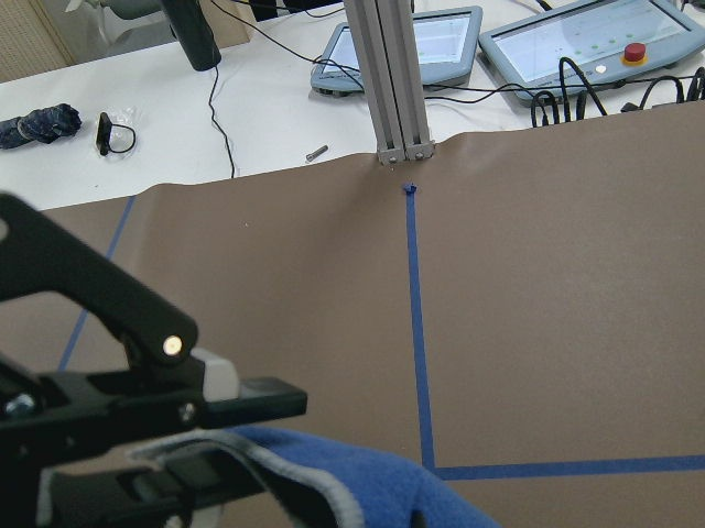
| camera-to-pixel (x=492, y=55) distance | 0.866m. |
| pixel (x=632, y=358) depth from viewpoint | 0.425m. |
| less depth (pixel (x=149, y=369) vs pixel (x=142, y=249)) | Pixel (x=149, y=369). |
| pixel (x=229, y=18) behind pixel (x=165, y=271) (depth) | 0.488m. |
